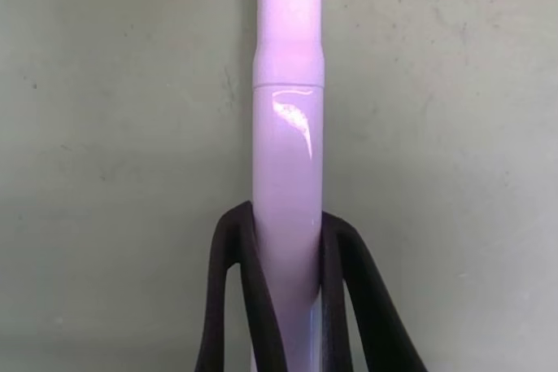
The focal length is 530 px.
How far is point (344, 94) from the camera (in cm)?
12.7
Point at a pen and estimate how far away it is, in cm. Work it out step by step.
Position in the image: (287, 166)
Endpoints: (253, 209), (321, 210)
Size in the image = √((321 − 253)² + (210 − 209)²) = 68 px
Physical size ≈ 1.9 cm
Distance from the camera = focal length × physical size ÷ size in the image = 530 × 1.9 ÷ 68 = 14.8 cm
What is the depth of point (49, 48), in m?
0.13
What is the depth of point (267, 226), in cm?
14.4
